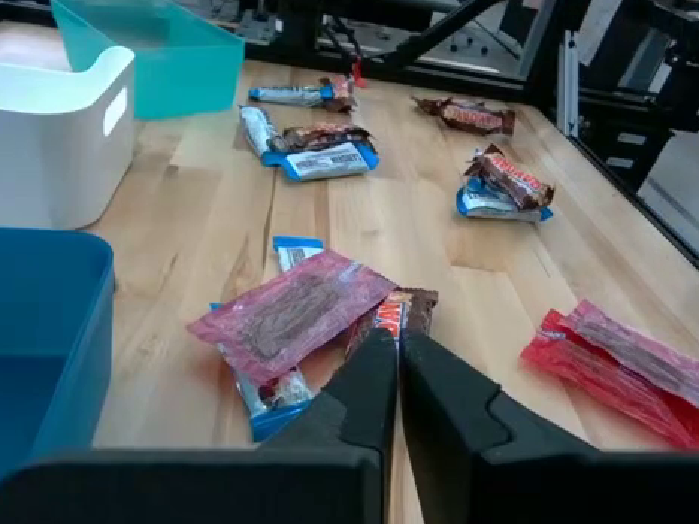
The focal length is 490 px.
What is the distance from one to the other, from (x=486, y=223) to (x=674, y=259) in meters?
0.170

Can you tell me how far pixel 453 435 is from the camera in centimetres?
6.6

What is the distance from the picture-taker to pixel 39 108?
0.374m

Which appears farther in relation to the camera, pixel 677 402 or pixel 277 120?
pixel 277 120

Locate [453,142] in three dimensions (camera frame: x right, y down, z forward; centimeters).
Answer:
(11.7, -13.5, 54.5)

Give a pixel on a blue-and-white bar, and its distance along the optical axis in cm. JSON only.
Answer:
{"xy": [263, 397], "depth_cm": 22.4}

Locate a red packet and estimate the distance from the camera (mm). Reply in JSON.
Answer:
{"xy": [641, 370], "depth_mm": 278}

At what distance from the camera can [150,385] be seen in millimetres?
230

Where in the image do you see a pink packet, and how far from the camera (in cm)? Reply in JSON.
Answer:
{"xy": [294, 308], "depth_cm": 26.6}

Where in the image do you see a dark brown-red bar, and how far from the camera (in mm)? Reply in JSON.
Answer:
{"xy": [392, 311], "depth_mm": 279}

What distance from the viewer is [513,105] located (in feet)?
2.300

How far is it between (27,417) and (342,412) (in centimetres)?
20.1

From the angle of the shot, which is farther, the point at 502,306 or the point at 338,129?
the point at 338,129

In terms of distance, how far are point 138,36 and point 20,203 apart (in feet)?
1.217

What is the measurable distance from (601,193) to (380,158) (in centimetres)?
23.7

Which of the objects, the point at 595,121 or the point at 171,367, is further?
the point at 595,121

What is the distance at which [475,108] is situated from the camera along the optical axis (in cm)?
58.3

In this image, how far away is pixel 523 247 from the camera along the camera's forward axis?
0.389m

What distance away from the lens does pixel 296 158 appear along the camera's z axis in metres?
0.417

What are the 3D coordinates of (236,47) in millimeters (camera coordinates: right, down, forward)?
(-109, -208, 468)

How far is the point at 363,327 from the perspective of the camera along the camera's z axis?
0.881ft
